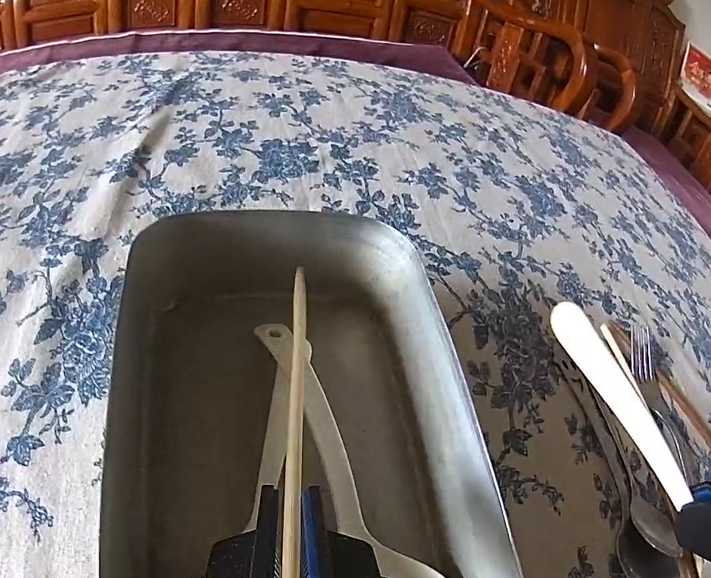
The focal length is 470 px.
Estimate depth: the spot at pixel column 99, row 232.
9.8 inches
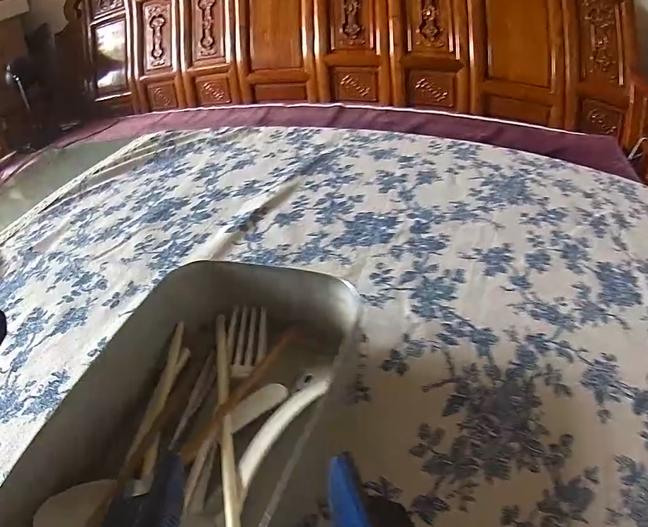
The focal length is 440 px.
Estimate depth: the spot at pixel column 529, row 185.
18.4 inches
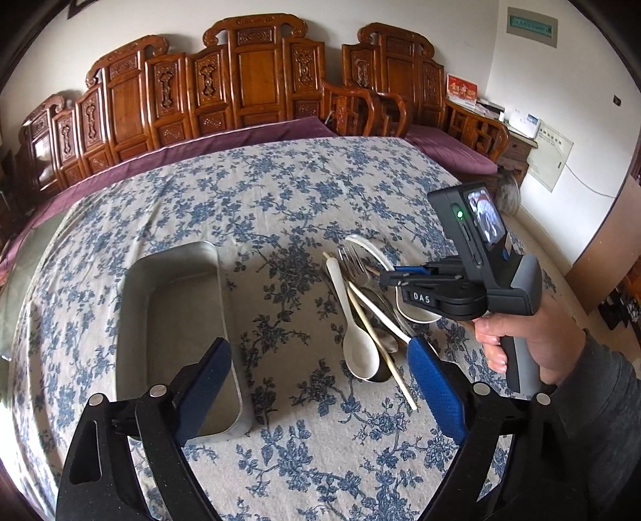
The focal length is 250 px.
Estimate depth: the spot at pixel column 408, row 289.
8.6 inches
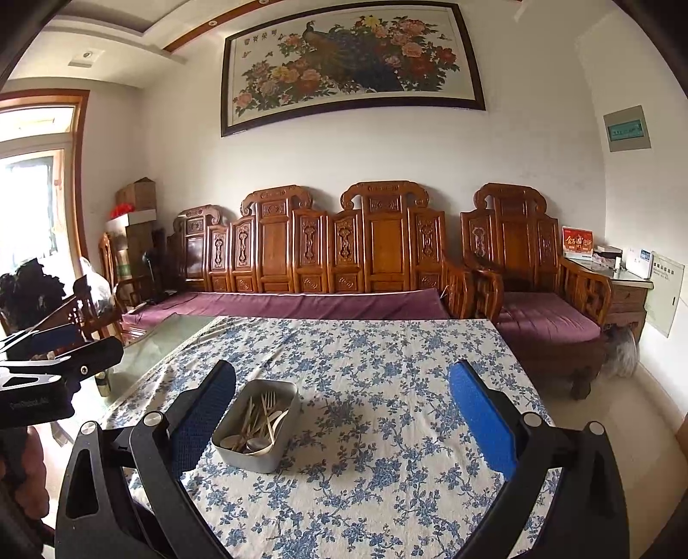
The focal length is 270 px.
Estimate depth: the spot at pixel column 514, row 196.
50.9 inches
